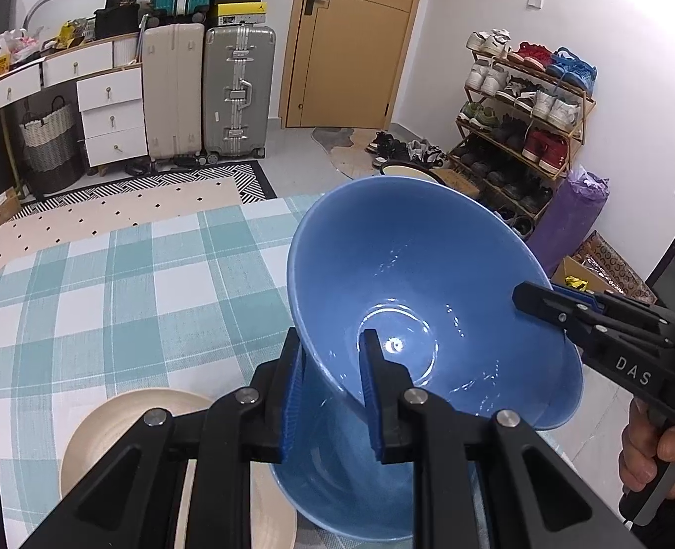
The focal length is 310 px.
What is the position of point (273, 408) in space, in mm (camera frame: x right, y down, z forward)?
(-17, 37, 76)

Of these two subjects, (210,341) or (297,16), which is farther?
(297,16)

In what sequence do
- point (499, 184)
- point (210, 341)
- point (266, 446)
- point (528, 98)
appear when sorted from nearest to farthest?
point (266, 446), point (210, 341), point (528, 98), point (499, 184)

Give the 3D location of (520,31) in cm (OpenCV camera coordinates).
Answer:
(129.5, -164.8, 128.6)

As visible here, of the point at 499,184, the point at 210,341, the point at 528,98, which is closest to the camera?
the point at 210,341

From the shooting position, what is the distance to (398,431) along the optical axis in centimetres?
7.1

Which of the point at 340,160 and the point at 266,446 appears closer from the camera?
the point at 266,446

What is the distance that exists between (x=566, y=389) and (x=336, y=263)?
16.1cm

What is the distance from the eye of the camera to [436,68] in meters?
2.063

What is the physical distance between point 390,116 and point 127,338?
2.941 m

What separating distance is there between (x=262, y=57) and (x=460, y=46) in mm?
1603

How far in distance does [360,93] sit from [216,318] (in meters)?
2.601

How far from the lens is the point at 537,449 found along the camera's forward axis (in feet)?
0.178

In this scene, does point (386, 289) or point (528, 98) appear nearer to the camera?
point (386, 289)

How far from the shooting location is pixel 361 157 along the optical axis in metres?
2.097

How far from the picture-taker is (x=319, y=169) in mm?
1838

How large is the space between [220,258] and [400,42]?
8.854 ft

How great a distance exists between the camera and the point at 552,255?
4.291ft

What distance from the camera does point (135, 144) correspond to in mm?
1348

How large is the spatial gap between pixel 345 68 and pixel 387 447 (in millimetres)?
2703

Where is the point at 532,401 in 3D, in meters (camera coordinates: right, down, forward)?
(0.117, 0.078, 0.143)

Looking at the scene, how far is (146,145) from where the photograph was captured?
138.8 centimetres

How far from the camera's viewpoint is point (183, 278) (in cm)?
40.8
